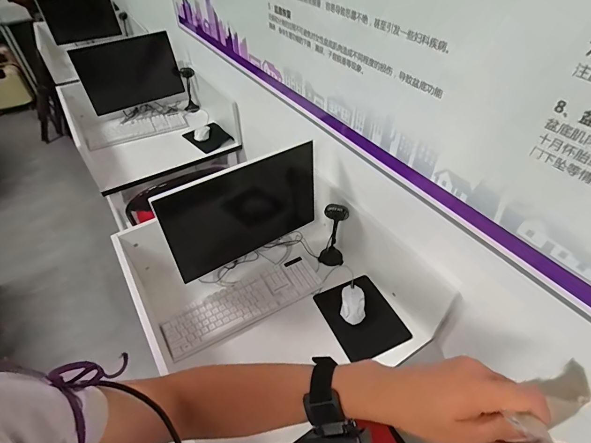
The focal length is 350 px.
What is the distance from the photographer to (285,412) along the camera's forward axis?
373 mm

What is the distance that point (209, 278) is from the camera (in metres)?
0.940

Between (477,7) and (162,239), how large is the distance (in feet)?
2.901

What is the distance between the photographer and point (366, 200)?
0.964 m

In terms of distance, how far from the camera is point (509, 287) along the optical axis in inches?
35.46

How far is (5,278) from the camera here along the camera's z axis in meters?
1.336

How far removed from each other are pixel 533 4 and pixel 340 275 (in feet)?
2.505

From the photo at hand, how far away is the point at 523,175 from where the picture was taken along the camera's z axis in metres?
0.523

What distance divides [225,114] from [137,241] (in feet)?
2.867

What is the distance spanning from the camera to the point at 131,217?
115.6 centimetres

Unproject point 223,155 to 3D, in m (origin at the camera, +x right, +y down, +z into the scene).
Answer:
(-0.273, -0.250, 1.315)

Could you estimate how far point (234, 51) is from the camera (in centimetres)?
100.3

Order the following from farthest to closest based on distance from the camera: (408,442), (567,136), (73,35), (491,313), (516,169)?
(73,35), (408,442), (491,313), (516,169), (567,136)

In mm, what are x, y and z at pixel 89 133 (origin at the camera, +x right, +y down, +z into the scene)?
(-705, -300, 1190)

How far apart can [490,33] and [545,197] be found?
0.477 metres

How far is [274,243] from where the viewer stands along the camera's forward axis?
1.007 m

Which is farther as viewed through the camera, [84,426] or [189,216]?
[189,216]

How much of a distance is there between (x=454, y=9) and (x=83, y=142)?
1.131 metres

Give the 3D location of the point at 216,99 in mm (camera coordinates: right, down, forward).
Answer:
(-329, -506, 1444)

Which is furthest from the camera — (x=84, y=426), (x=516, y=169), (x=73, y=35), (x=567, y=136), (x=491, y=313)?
(x=73, y=35)

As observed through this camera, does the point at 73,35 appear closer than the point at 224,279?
No

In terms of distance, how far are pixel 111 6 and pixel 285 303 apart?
3.986 feet

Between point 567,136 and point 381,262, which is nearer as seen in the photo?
point 567,136
